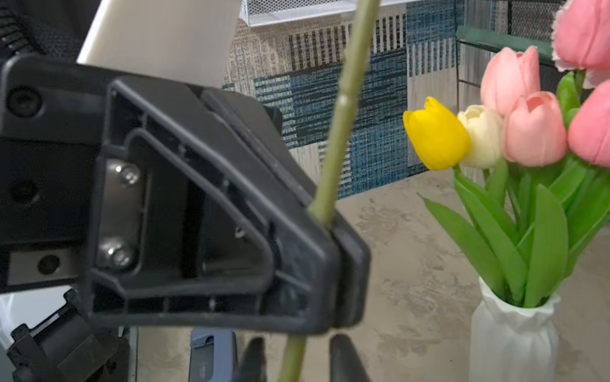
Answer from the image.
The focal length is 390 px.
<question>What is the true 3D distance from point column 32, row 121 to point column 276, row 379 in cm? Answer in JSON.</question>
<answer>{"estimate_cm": 43.2}</answer>
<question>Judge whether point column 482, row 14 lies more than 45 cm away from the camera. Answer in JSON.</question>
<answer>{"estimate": true}</answer>
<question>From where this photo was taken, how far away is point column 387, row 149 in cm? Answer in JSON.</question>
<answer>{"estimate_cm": 85.1}</answer>
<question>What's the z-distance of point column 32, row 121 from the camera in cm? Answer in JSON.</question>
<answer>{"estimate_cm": 10.8}</answer>
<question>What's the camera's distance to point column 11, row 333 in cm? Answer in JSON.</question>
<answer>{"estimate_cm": 34.8}</answer>
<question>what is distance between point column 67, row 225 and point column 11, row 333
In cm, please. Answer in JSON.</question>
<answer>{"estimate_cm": 30.5}</answer>
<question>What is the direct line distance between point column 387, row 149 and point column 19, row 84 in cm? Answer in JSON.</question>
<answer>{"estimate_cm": 79.3}</answer>
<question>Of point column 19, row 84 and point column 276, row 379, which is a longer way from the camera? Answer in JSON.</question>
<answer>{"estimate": "point column 276, row 379"}</answer>
